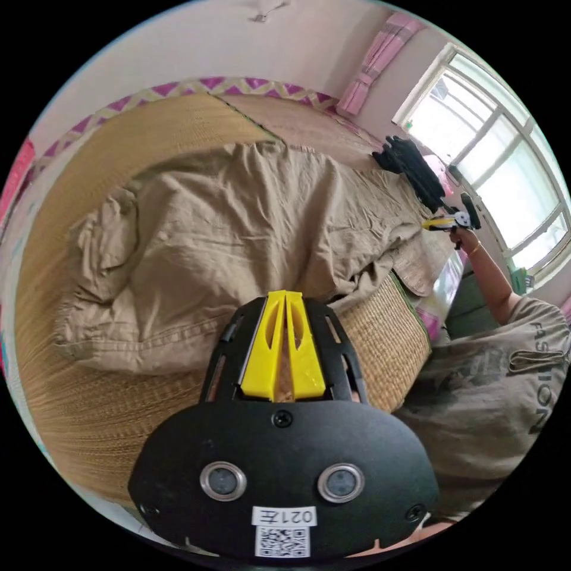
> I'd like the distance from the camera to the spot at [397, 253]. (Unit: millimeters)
Its depth is about 493 millimetres.
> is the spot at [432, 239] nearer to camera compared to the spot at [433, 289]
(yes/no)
no
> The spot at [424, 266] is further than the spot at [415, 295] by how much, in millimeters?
Roughly 74 millimetres.
